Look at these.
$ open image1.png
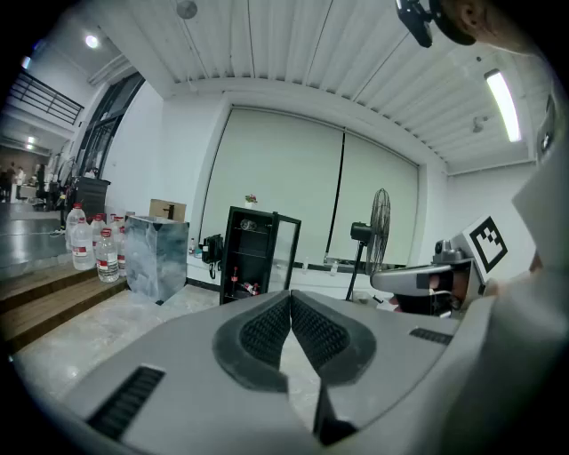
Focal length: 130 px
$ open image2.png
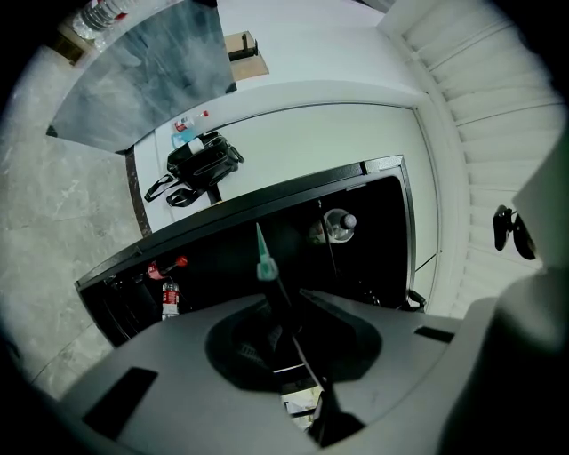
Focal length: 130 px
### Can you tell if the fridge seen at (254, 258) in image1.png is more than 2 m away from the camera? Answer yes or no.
no

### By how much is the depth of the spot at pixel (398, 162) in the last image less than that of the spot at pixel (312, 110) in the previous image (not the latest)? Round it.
1.4 m

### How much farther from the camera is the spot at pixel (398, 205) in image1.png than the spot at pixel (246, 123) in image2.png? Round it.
1.1 m

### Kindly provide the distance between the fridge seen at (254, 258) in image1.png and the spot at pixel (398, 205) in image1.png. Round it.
2.4 m

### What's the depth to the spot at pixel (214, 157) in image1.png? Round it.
1.6 m

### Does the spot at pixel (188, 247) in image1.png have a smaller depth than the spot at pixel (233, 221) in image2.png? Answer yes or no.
no

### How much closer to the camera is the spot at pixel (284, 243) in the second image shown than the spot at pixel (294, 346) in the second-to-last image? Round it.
0.4 m

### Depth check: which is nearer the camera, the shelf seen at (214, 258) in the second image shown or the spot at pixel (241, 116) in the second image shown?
the shelf seen at (214, 258) in the second image shown

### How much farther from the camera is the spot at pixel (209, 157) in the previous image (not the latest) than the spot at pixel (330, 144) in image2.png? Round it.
0.7 m

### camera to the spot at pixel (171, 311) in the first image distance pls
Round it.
0.9 m

